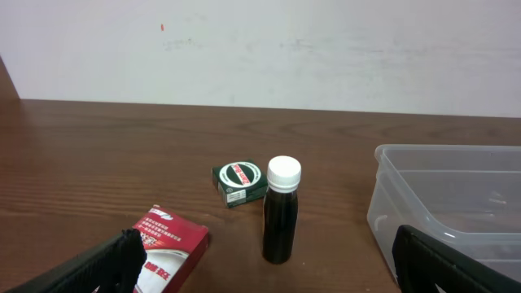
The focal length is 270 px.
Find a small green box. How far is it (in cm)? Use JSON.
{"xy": [239, 178], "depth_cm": 35.1}
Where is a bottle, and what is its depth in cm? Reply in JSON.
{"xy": [281, 202], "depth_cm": 23.5}
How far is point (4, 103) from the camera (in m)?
0.587
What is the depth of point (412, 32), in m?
0.530
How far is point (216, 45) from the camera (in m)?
0.549
